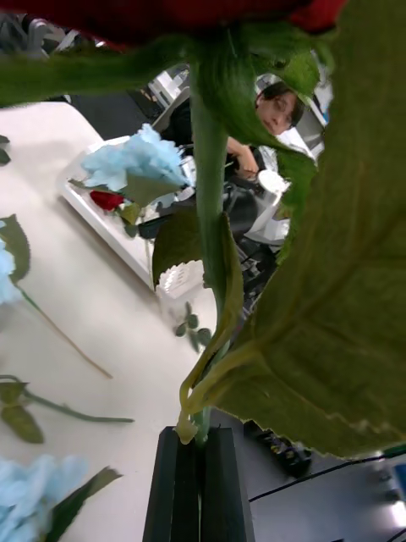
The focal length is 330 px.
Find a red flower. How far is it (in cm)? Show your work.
Location: (107, 201)
Edge pixels: (91, 198), (119, 204)
Size in pixels = sqrt((119 - 91)^2 + (204 - 198)^2) = 29 px
Physical size: about 6.2 cm
Depth = focal length * physical size / size in pixels = 330 * 6.2 / 29 = 70.6 cm
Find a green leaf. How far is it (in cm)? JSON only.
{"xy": [23, 424], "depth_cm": 36.5}
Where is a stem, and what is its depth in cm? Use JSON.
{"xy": [51, 405], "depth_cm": 41.0}
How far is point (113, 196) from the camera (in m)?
0.725
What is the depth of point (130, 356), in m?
0.576
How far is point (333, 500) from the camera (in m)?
2.573
